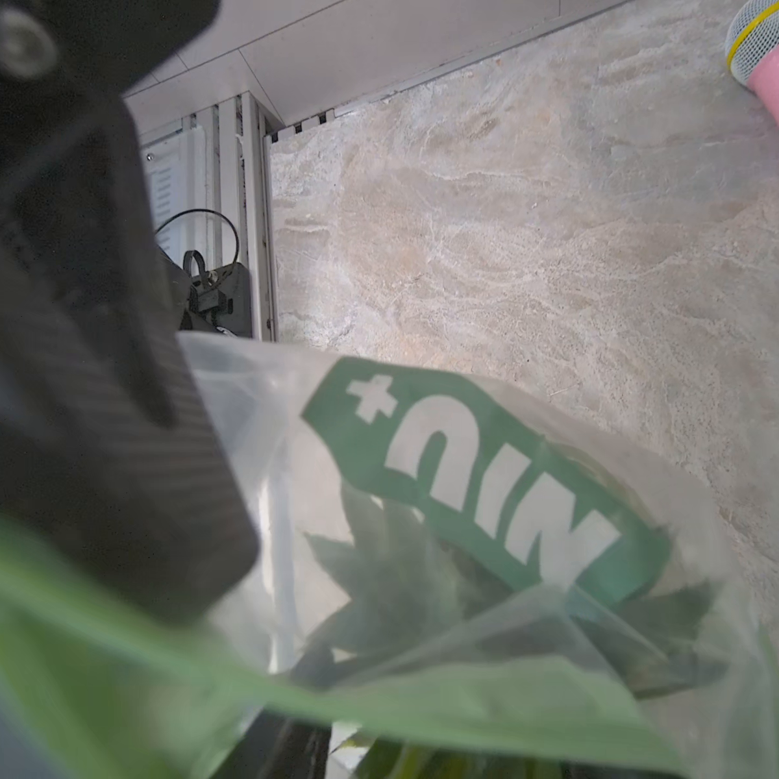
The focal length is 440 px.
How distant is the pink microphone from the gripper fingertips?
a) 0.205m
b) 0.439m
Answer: b
